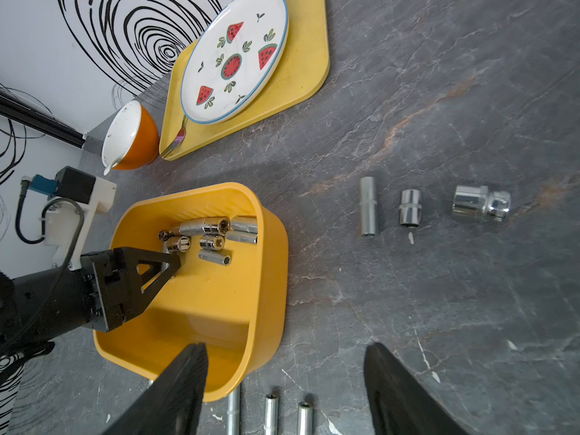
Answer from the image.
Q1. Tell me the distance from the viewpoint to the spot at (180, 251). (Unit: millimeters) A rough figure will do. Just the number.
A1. 313

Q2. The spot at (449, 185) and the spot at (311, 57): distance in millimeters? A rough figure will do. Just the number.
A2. 211

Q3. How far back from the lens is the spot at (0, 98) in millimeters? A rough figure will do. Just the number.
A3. 566

